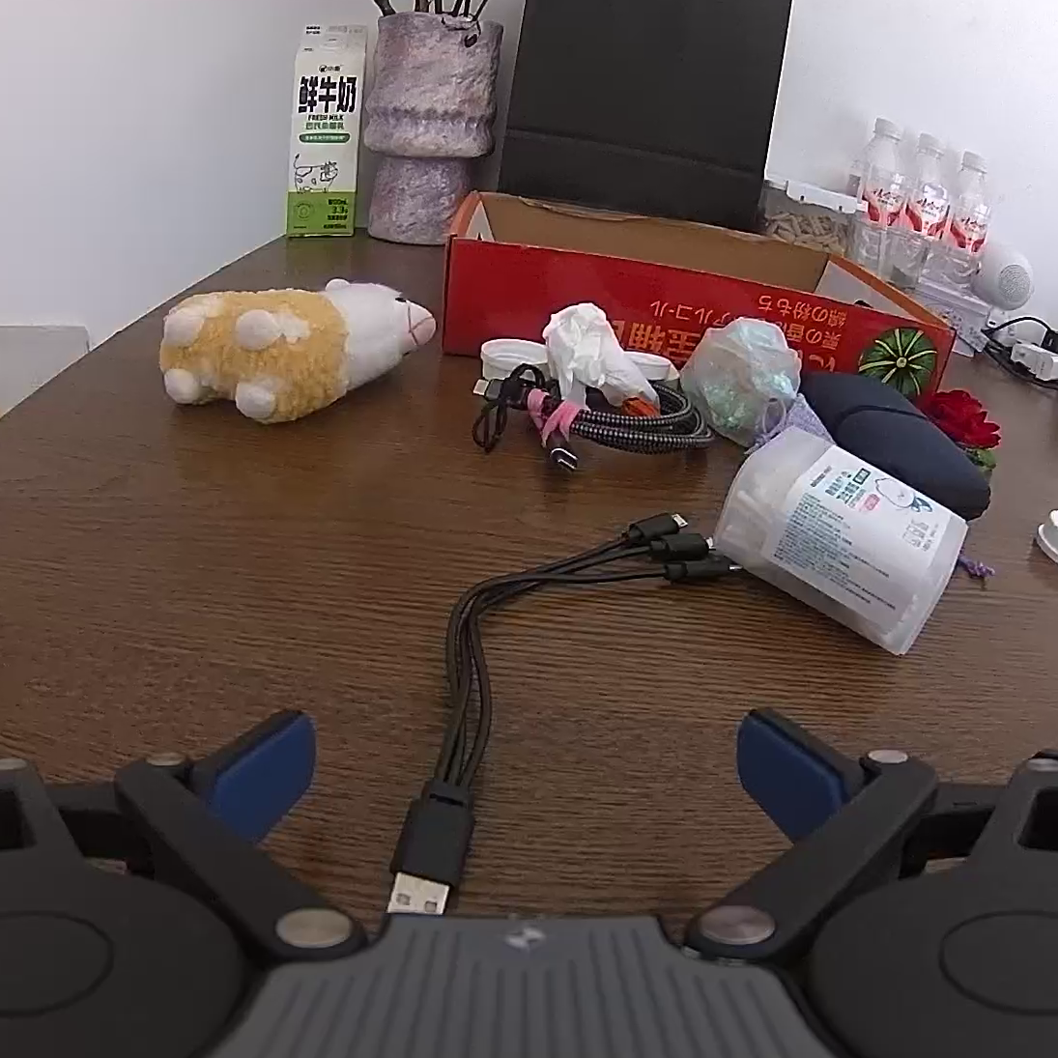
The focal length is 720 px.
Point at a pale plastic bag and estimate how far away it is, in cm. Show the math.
Location: (739, 370)
Edges: (705, 332), (769, 404)
Size in pixels = √((769 − 705)² + (404 − 332)²) = 96 px
Physical size ≈ 4.8 cm
Distance from the camera = focal length × physical size / size in pixels = 720 × 4.8 / 96 = 36.0 cm
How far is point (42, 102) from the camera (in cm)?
66.9
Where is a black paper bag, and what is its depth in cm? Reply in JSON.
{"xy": [648, 73], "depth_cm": 57.9}
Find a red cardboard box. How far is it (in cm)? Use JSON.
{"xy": [665, 282], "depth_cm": 38.7}
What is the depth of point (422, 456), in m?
0.31
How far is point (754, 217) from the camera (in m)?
0.64
